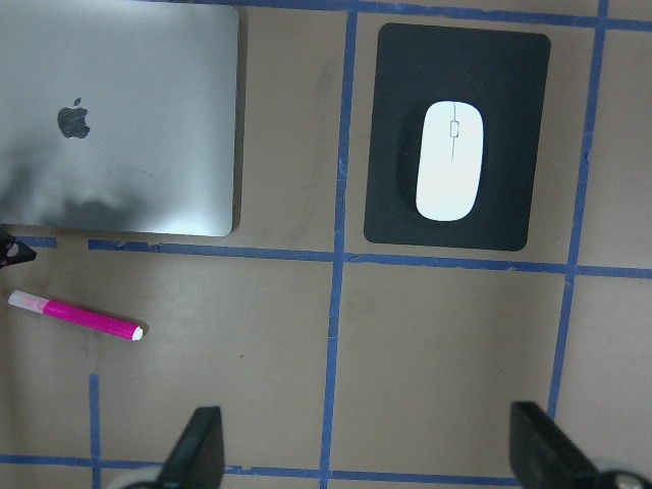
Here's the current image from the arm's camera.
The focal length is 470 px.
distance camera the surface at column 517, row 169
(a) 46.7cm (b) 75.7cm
a
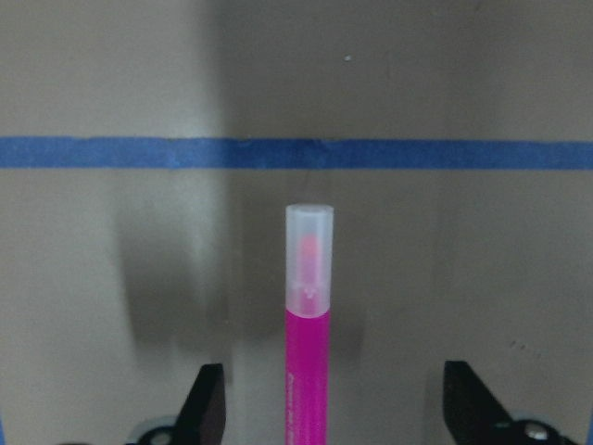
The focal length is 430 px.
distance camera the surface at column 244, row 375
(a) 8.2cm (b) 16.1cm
b
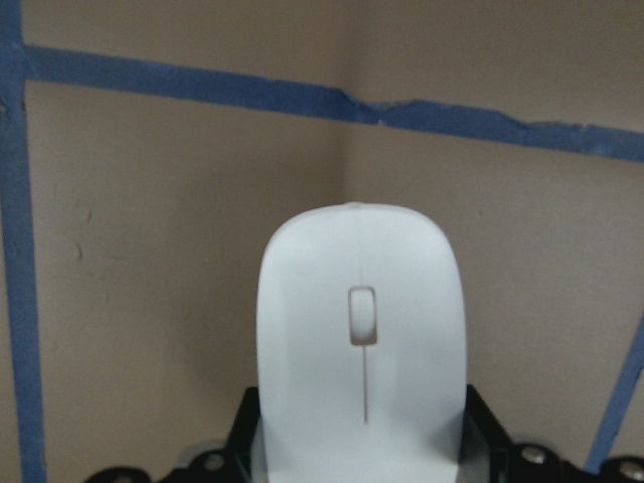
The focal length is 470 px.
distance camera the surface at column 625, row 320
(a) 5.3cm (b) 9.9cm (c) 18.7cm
c
